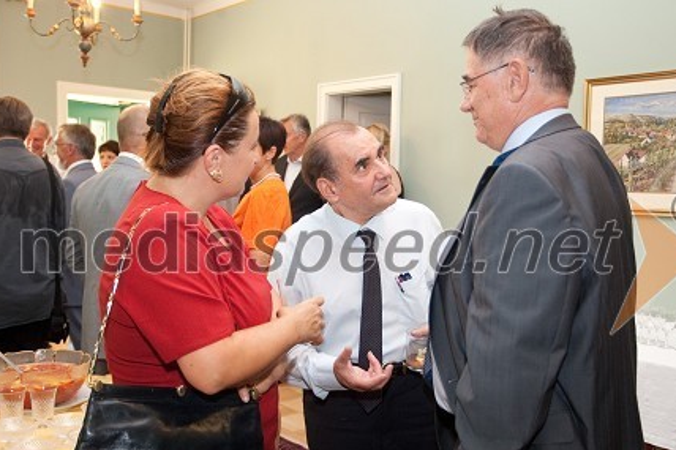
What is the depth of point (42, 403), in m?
1.754
